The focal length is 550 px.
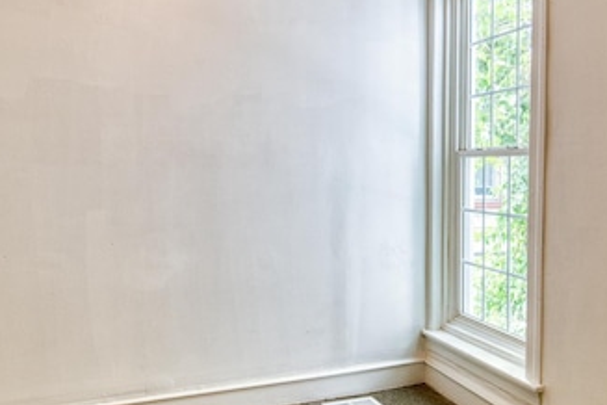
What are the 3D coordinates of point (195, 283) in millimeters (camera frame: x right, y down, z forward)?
(-502, 372, 2595)

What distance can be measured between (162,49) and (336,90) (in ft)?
2.90

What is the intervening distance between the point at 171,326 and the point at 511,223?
1663mm

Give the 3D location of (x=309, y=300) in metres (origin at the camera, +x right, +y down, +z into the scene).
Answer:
(0.03, 0.49, 2.81)

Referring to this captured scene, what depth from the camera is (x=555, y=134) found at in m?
2.18

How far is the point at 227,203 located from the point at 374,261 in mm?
858

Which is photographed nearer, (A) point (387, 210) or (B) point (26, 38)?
(B) point (26, 38)

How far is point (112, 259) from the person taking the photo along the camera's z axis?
2447 mm

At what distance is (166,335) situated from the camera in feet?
8.40

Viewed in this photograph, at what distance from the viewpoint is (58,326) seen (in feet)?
7.84

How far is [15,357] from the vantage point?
2.33 meters

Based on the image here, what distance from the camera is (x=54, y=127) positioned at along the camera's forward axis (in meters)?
2.33

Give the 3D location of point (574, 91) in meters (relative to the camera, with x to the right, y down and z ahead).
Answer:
(1.03, -0.42, 2.09)

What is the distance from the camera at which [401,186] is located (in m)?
2.98

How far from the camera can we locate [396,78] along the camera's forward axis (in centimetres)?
293

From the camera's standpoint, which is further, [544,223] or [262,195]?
[262,195]

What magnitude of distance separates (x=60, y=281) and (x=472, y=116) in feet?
7.07

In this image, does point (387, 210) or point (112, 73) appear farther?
point (387, 210)

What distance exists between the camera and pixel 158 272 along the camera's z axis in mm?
2527

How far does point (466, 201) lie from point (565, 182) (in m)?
0.83

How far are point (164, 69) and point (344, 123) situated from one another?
931 mm
